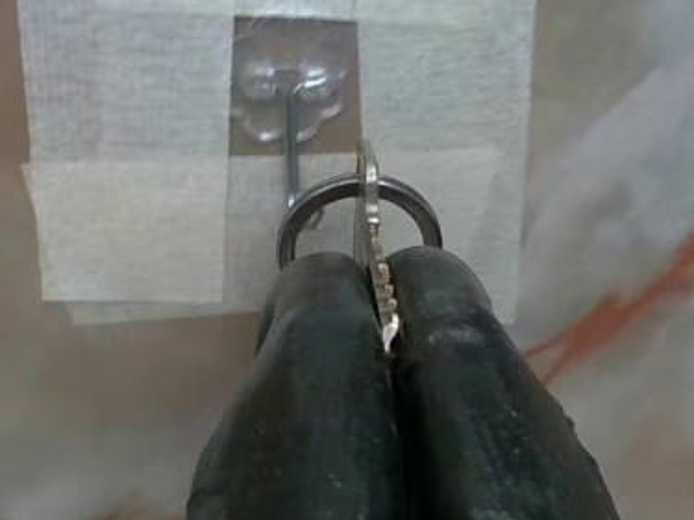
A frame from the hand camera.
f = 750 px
> Okay, how far behind the surface at (393,302) does the surface at (206,130) sit (metres)? Reply in plain English.
Roughly 0.043 m.
> Given 0.3 m, is the surface at (639,189) nearer the camera than that? Write 1 for yes and 0 for no.
1
> Say the depth of the surface at (91,302). I need it in metres. Reply in plain English.
It's 0.140 m away.
